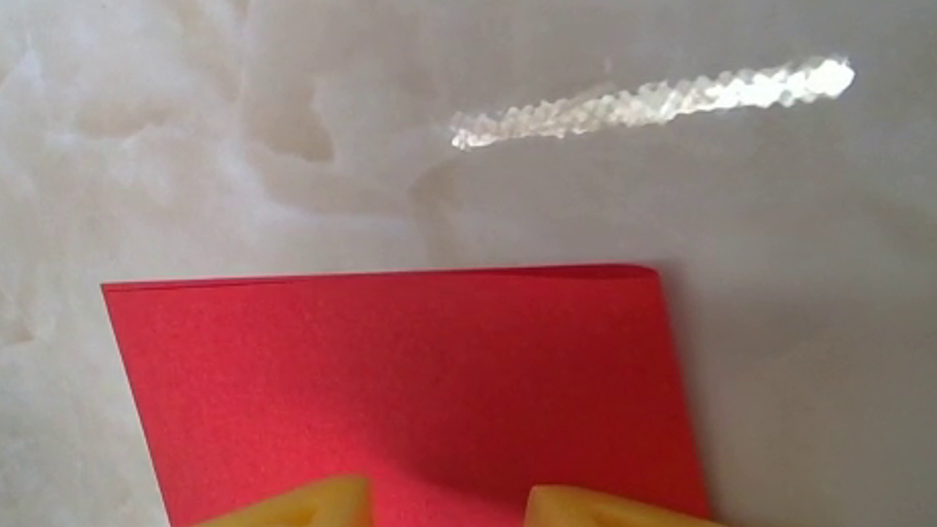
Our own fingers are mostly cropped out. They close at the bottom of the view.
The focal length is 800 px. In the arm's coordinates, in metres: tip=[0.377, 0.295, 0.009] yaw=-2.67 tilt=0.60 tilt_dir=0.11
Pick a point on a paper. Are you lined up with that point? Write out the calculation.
Paper: pixel (416, 365)
Spot straight below the gripper: (476, 499)
Error right in the picture: about -0.008 m
Error up in the picture: about 0.015 m
Picture right, in the arm's axes = (cos(yaw), sin(yaw)) = (cos(-2.67), sin(-2.67)) = (-0.891, -0.454)
Picture up, in the arm's axes = (-sin(yaw), cos(yaw)) = (0.454, -0.891)
Move = error right * picture right + error up * picture up = -0.008 * (-0.891, -0.454) + 0.015 * (0.454, -0.891) = (0.014, -0.010) m
Target = tip + move = (0.377, 0.295) + (0.014, -0.010) = (0.391, 0.285) m
Distance to move = sqrt(0.014^2 + (-0.010)^2) = 0.017 m
Lined up (within 0.02 m)? 0.017 < 0.02, so yes
